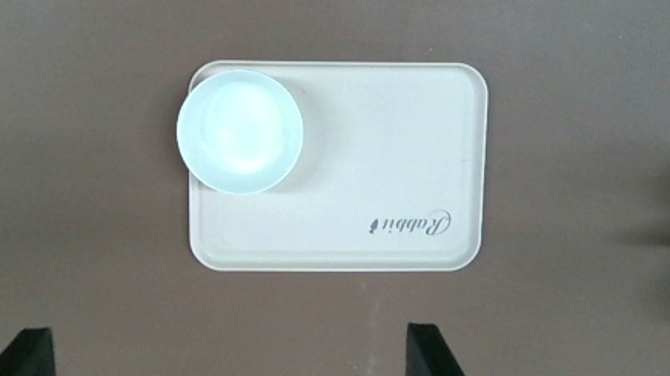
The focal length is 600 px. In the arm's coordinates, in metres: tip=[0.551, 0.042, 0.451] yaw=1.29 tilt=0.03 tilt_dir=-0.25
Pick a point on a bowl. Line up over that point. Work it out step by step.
Bowl: at (240, 122)
Spot straight below the gripper: (260, 123)
Offset right in the image: about -0.019 m
Offset up in the image: about 0.002 m
Image right, in the arm's axes = (cos(yaw), sin(yaw)) = (cos(1.29), sin(1.29)) = (0.277, 0.961)
Image up, in the arm's axes = (-sin(yaw), cos(yaw)) = (-0.961, 0.277)
Move = offset right * image right + offset up * image up = -0.019 * (0.277, 0.961) + 0.002 * (-0.961, 0.277) = (-0.007, -0.018) m
Goal = tip + move = (0.551, 0.042) + (-0.007, -0.018) = (0.544, 0.024) m
Length of the move = sqrt((-0.007)^2 + (-0.018)^2) = 0.019 m
Already lined up (within 0.02 m)? 0.019 < 0.02, so yes
